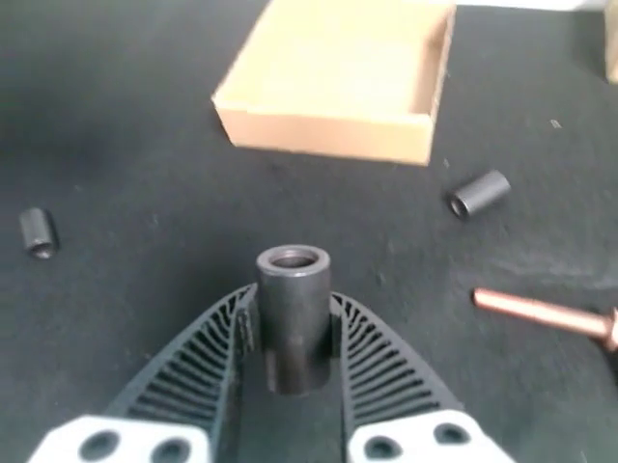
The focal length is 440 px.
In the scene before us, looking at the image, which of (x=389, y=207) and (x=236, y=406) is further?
(x=389, y=207)

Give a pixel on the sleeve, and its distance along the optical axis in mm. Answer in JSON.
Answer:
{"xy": [292, 309], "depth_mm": 112}

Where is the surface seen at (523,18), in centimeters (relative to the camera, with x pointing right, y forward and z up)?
(19.7, 39.3, 18.5)

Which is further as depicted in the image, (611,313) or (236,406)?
(611,313)

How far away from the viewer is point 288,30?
397 millimetres

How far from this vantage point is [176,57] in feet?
1.460

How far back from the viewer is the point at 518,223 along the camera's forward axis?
0.282 meters

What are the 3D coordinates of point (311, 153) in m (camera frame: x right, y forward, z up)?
(0.006, 0.342, 0.056)

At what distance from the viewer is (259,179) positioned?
1.095 feet

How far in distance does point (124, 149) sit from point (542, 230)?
324mm

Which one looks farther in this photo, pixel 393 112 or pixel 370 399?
pixel 393 112

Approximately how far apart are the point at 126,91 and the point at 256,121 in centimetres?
18.5

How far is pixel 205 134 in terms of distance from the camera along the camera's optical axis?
37.1 centimetres

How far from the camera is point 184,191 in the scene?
33.7 centimetres

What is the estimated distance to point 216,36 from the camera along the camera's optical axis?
0.457 metres

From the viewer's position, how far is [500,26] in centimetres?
39.2

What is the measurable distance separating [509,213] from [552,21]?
21.3 centimetres

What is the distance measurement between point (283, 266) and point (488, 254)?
0.191m
